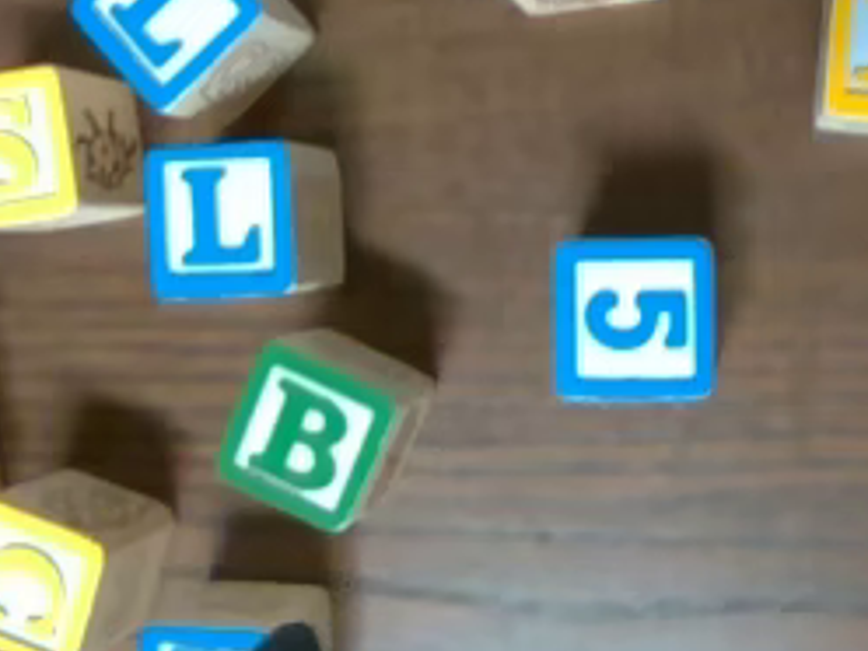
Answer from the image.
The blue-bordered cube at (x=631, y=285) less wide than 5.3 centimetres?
yes
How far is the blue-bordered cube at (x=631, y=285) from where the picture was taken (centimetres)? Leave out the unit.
21.4
